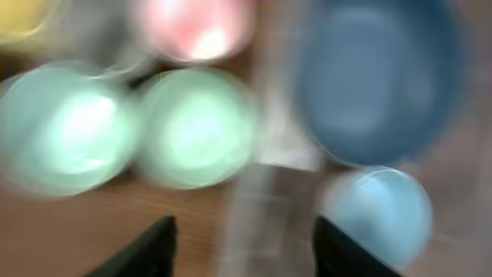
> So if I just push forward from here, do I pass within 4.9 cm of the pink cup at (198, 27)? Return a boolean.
false
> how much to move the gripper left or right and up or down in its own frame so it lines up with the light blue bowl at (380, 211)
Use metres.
Move the gripper 0.180 m right and 0.162 m down.
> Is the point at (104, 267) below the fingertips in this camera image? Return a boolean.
True.
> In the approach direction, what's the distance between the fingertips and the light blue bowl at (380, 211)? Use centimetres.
Approx. 18.6 cm.
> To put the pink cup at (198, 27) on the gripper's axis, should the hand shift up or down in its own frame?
To aim directly at the pink cup at (198, 27), the end effector must shift, in its own frame, up.
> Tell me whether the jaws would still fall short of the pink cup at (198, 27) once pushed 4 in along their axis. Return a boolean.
true
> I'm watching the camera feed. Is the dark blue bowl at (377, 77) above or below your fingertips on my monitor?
In the picture, the dark blue bowl at (377, 77) is above the fingertips.
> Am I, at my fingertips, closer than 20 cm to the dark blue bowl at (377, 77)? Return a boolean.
false
